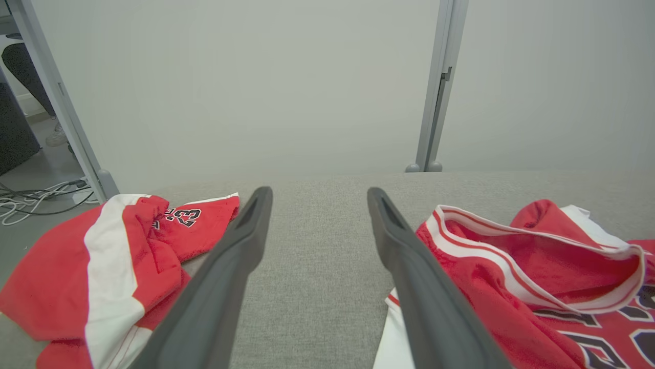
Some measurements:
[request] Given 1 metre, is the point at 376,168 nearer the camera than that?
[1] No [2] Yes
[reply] [2] Yes
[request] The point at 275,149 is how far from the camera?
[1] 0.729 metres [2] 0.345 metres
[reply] [1] 0.729 metres
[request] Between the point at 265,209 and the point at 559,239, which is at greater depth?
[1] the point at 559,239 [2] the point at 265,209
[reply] [1] the point at 559,239
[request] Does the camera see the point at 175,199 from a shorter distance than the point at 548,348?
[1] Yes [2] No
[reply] [2] No
